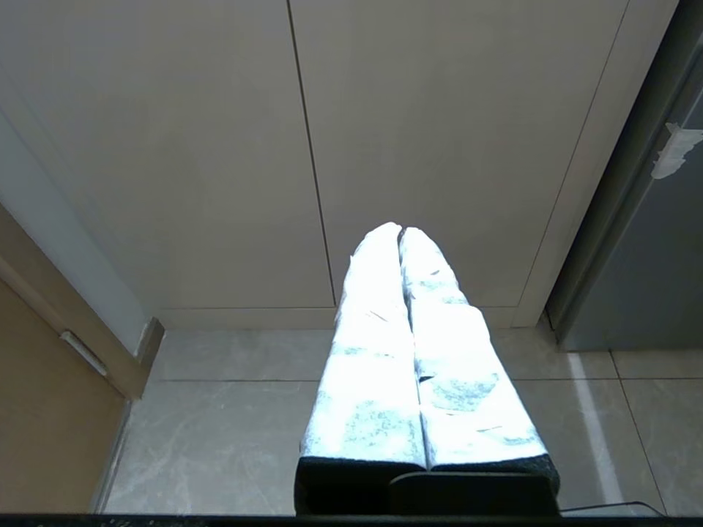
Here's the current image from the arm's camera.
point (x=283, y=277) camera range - 116.0 cm
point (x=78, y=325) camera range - 98.5 cm
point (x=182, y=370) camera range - 128.4 cm
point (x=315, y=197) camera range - 94.6 cm
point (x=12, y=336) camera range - 82.5 cm
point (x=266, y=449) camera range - 112.6 cm
